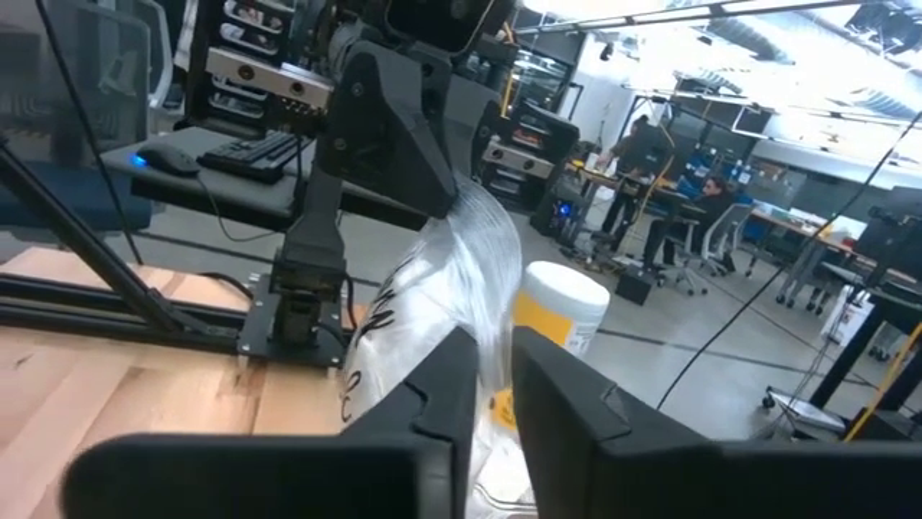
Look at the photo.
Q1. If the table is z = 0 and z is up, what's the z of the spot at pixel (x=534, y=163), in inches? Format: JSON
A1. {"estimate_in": 14.1}

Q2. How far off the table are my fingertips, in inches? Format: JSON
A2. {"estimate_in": 13.2}

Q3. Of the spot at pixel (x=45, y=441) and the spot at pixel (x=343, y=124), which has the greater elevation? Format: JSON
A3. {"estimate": "spot at pixel (x=343, y=124)"}

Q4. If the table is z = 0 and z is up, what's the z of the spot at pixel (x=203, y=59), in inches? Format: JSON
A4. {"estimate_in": 14.2}

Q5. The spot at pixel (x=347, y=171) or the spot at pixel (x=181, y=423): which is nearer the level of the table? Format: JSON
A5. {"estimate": "spot at pixel (x=181, y=423)"}

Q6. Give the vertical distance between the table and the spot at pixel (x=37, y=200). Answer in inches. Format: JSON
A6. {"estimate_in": 5.9}

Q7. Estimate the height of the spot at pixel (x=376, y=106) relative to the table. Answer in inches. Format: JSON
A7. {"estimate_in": 14.3}

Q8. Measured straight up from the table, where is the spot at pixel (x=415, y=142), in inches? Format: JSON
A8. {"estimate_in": 14.1}

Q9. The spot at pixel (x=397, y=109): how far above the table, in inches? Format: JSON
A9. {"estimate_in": 14.4}

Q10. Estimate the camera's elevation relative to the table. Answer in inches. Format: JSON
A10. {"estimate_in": 15.2}

